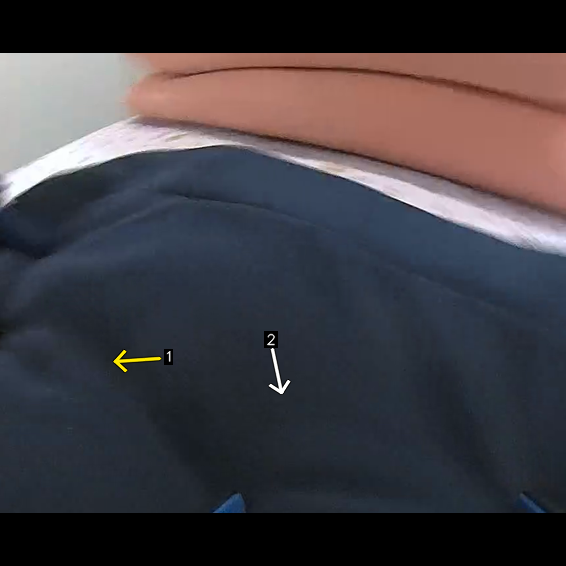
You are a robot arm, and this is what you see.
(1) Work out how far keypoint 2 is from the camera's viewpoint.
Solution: 16.1 centimeters
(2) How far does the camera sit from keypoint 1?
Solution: 18.0 centimeters
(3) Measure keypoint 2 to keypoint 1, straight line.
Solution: 6.8 centimeters
